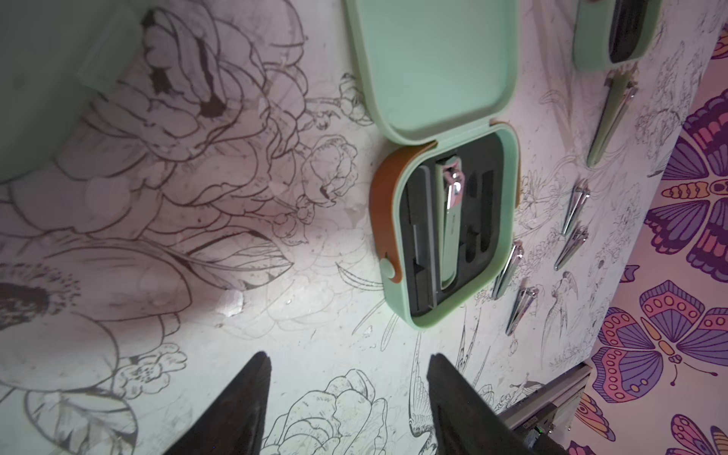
Q1. the move, not forward, that aims the claw at the mint-green case at [436, 52]? (Unit: millimetres) Roughly is fine.
A1. 43 millimeters right, then 102 millimeters up

Q2. How far are the fingers' ends from the mint-handled clipper at [451, 188]? (Unit: millimetres) Roughly is fine.
A2. 100 millimeters

Q3. How far in front of the end effector tip, along its axis, is the mint-green case at [436, 52]? (Unit: millimetres) Roughly is fine.
A3. 88 millimeters

